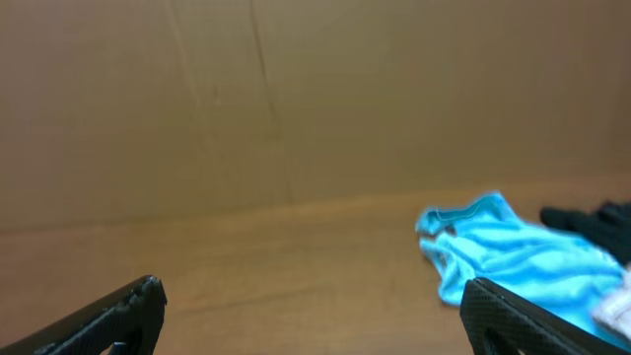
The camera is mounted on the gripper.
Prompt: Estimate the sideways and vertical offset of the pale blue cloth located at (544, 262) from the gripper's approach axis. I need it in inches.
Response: Right: 10.3 inches / down: 6.6 inches.

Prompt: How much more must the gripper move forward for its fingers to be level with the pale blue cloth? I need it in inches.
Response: 8.5 inches.

